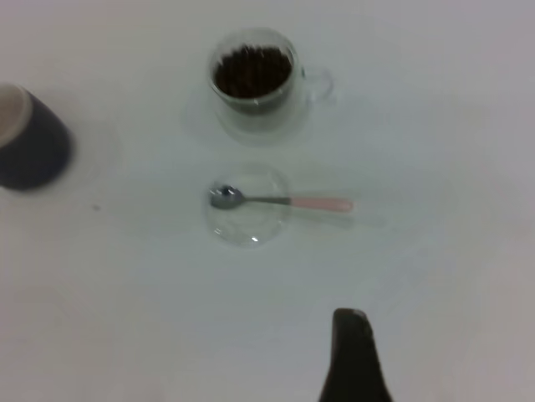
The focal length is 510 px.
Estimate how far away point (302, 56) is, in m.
0.586
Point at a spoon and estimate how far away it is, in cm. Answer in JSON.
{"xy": [226, 197], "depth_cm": 52.0}
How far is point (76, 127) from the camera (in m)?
0.584
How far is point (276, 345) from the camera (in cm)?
45.3
